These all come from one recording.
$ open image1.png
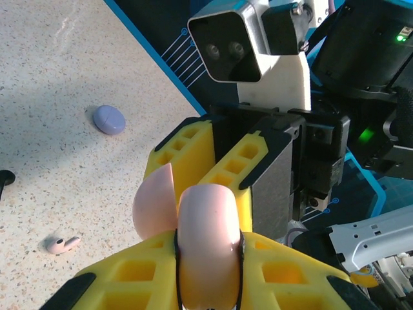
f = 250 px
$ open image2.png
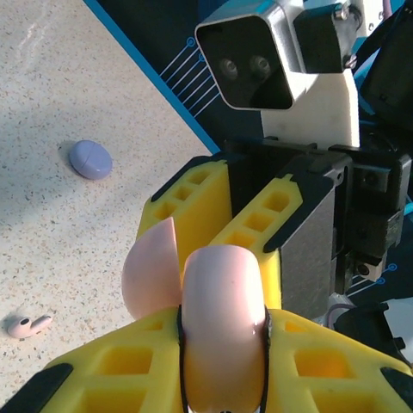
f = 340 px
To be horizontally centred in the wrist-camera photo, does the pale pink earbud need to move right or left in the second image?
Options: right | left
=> right
